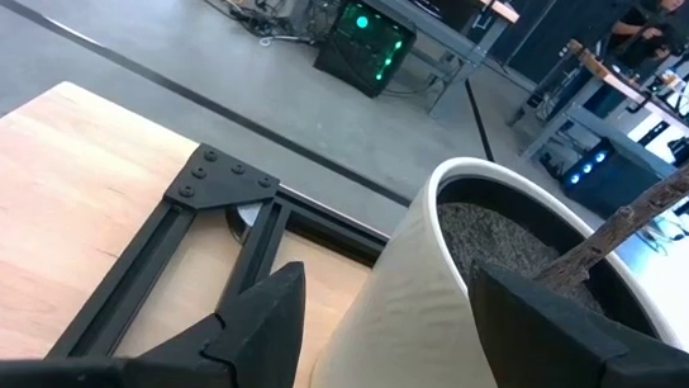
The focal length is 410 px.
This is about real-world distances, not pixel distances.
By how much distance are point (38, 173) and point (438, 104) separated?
304.2 cm

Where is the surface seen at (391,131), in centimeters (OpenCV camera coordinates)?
(30.0, -39.3, 259.5)

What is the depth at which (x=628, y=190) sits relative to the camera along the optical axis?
300.3 cm

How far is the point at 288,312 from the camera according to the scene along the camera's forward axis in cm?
8.4

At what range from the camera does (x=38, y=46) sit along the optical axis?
163.2cm

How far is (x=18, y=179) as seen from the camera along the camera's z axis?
8.89 inches

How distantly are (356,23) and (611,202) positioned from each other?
2.33 m

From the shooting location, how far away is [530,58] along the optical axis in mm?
4434

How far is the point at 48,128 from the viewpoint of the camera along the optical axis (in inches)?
10.19

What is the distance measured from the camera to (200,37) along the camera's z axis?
2.30 metres

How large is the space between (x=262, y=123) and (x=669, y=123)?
2.91 m

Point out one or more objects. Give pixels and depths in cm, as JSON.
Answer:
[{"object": "white plant pot", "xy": [448, 292], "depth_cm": 12.4}]

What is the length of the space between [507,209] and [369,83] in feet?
8.88

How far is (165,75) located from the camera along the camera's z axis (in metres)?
1.89

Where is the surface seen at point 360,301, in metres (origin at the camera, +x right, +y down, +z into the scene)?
(0.007, 0.048, 0.183)

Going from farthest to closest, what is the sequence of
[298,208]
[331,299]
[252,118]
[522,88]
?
[522,88] → [252,118] → [298,208] → [331,299]

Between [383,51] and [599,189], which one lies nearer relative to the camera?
[383,51]

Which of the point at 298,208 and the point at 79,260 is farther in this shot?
the point at 298,208
